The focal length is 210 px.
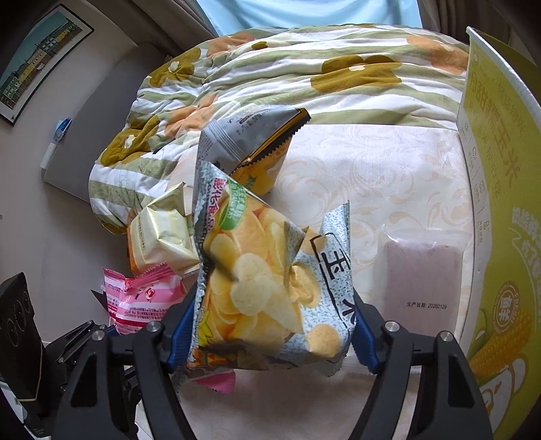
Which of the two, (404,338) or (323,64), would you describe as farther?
(323,64)

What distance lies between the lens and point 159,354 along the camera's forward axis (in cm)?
6.1

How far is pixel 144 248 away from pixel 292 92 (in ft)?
1.813

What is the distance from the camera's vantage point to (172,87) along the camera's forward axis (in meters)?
0.731

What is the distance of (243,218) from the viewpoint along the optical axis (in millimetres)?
91

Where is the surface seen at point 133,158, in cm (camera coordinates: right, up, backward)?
(-56.6, 29.7, -67.3)

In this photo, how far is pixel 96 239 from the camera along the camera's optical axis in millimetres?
782

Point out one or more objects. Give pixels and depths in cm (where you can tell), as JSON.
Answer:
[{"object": "upright yellow-green cardboard box", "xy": [500, 189]}, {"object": "floral green-and-orange quilt", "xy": [303, 78], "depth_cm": 50.8}]

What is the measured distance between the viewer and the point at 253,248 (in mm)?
87

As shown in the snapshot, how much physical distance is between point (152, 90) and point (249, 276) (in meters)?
1.093

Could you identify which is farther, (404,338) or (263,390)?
(263,390)

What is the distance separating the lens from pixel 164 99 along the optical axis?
2.346 feet

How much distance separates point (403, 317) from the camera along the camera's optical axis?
0.317ft

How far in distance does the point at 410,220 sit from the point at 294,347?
13.6 cm

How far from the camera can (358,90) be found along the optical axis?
1.289 feet

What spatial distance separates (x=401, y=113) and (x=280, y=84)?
15.20 inches

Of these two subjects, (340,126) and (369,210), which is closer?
(369,210)

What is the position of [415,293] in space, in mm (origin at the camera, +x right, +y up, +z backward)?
(87, -38, -98)
